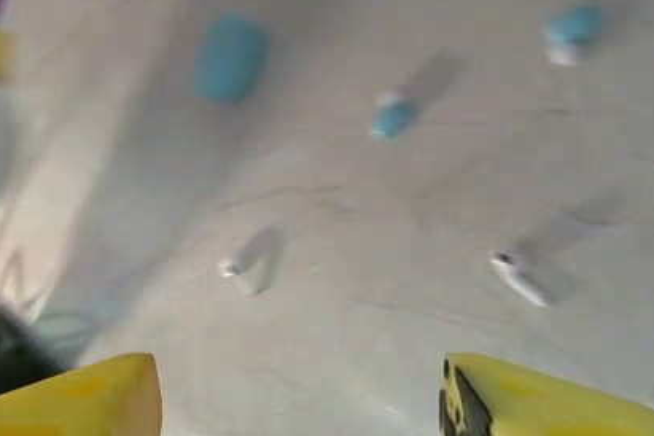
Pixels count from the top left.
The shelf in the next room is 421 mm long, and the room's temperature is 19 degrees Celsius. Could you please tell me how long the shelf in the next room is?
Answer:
The shelf in the next room is 421 mm long.
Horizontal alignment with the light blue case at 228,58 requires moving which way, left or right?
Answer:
left
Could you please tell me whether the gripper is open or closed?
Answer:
The gripper is open, with a wide gap between its two fingers.
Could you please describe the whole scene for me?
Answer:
The view looks down at a pale surface with faint streaks and soft shadows, on which a few small blue and white items are spread out. Two of them look like white earbuds, and a rounded blue object lies towards the top left. Parts of the gripper show at the bottom corners, and the picture is somewhat blurry.
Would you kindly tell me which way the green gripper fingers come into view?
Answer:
The gripper fingers are actually yellow, and they come in from the bottom left and bottom right corners.
